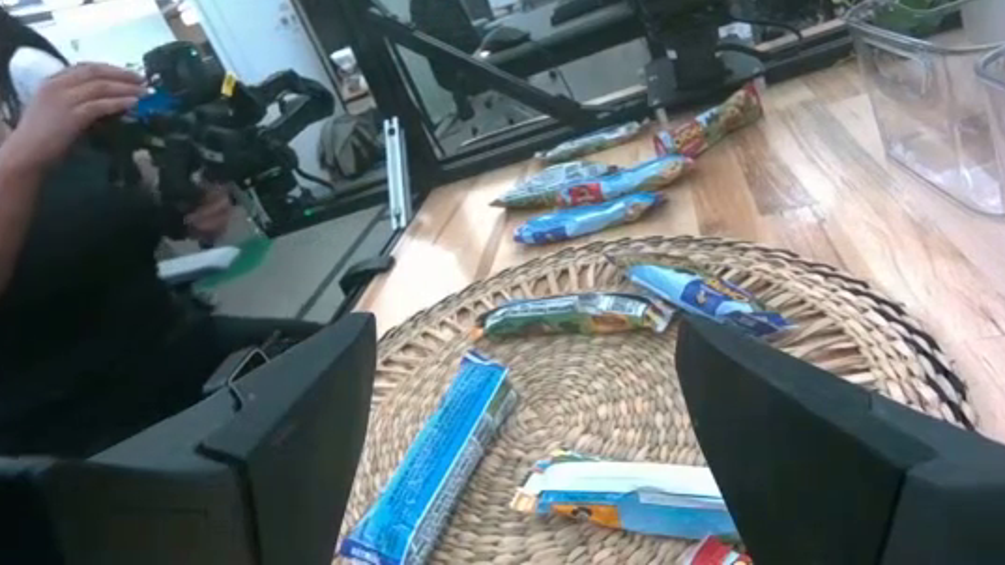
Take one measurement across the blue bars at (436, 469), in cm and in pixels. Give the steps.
Physical size ≈ 3.2 cm
Opposite edges: (408, 451), (462, 487)
Size in pixels = √((462 − 408)² + (487 − 451)²) = 65 px
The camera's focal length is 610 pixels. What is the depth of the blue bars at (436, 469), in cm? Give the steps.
Depth = focal length × physical size ÷ size in pixels = 610 × 3.2 ÷ 65 = 30.0 cm
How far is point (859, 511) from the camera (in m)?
0.064
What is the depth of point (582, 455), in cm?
29.0
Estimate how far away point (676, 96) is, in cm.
68.8
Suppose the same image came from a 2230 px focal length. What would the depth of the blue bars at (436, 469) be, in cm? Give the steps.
Depth = focal length × physical size ÷ size in pixels = 2230 × 3.2 ÷ 65 = 109.8 cm
